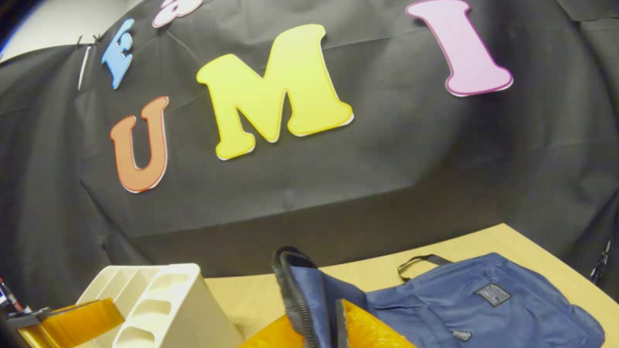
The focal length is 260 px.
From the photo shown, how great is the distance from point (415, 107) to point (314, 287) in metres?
0.47

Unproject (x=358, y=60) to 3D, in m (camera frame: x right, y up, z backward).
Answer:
(0.101, 0.288, -0.492)

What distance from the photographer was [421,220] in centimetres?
53.0

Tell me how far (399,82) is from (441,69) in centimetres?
10.4

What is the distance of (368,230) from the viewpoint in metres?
0.55

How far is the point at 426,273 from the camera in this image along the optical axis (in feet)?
1.02

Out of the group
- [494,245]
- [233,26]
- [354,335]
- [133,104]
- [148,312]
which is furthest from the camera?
[133,104]

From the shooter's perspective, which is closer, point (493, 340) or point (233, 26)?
point (493, 340)

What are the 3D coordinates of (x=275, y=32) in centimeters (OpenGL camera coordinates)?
(-9.2, 40.6, -52.3)

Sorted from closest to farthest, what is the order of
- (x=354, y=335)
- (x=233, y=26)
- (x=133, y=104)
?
(x=354, y=335), (x=233, y=26), (x=133, y=104)

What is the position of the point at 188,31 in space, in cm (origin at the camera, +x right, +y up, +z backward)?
(-38.3, 50.9, -57.4)

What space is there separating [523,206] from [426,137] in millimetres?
362

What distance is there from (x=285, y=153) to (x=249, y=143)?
0.10 m

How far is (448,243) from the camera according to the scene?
536mm

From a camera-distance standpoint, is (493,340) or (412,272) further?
(412,272)

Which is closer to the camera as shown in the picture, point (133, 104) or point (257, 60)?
point (257, 60)

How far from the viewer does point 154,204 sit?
0.64 meters

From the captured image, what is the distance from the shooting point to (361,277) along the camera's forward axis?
50.3cm

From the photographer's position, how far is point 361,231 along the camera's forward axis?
1.817 ft

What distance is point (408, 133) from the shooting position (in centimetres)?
48.7

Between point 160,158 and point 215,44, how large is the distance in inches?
15.55

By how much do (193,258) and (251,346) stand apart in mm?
684

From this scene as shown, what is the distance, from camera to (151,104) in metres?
0.63
